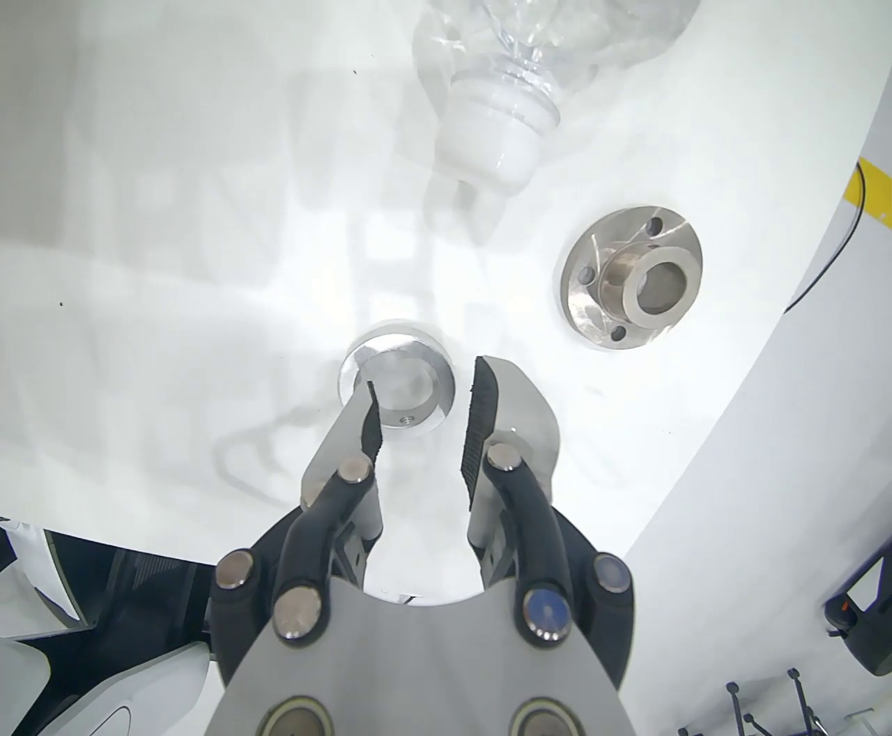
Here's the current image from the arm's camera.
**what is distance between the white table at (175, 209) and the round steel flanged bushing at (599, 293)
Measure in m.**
0.173

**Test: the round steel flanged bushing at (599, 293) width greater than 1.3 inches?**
yes

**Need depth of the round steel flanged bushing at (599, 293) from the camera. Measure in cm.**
13.6

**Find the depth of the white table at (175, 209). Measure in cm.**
12.7

